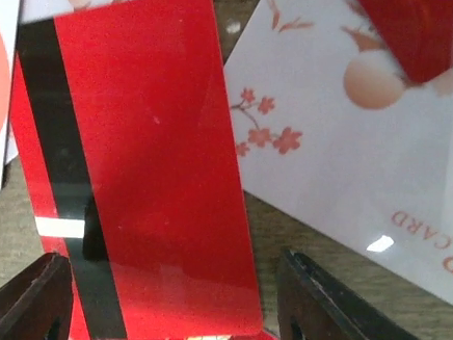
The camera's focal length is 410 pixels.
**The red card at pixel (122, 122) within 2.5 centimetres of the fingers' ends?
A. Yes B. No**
B.

